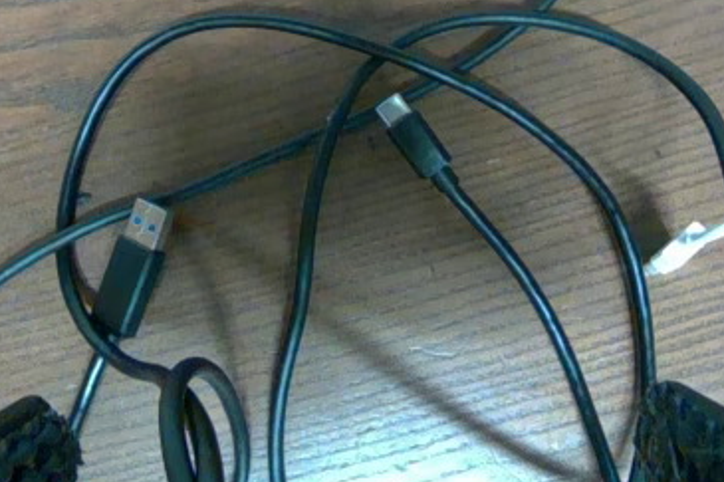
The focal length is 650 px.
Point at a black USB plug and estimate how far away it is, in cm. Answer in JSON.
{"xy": [133, 268], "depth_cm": 18.2}
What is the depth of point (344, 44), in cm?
19.0
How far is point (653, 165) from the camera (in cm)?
19.9
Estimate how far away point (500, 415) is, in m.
0.19
